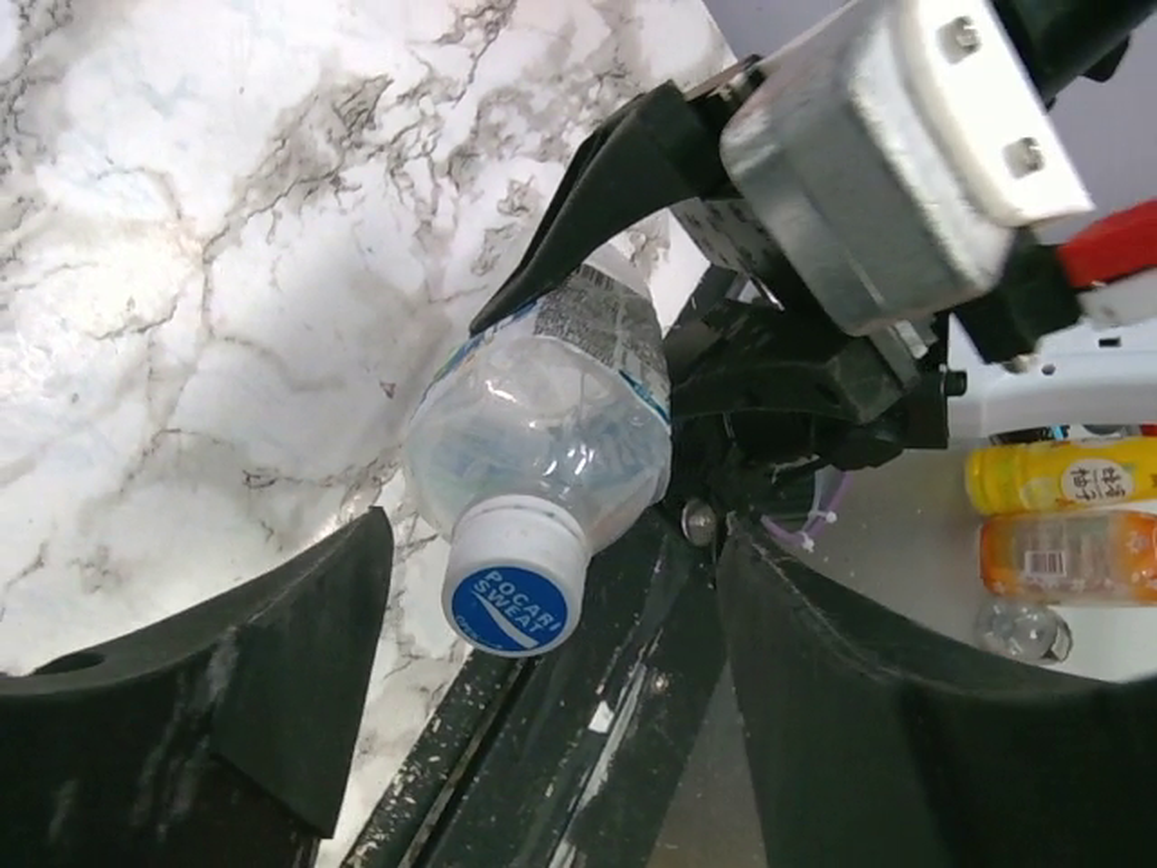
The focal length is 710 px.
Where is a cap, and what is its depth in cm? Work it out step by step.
Position in the image: (519, 552)
Opposite edges: (502, 655), (530, 495)
Size in the image = √((530 − 502)² + (655 − 495)²) = 162 px
Actual size ≈ 3.6 cm
Depth = focal length × actual size / size in the image = 710 × 3.6 / 162 = 15.8 cm
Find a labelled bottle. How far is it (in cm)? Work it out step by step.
Position in the image: (1031, 478)
Opposite edges: (1060, 443), (1063, 508)
Size in the image = √((1063 − 1060)² + (508 − 443)²) = 65 px
Actual size ≈ 6.1 cm
Depth = focal length × actual size / size in the image = 710 × 6.1 / 65 = 66.6 cm
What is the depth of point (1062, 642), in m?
0.677
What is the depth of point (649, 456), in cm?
19.0
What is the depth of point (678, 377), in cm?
22.0
